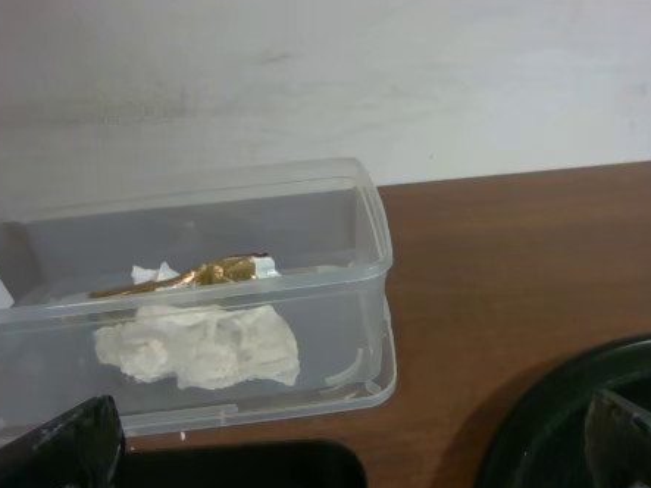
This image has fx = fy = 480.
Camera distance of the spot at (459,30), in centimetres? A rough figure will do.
Around 53 centimetres.
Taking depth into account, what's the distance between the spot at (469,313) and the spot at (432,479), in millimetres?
Around 153 millimetres.
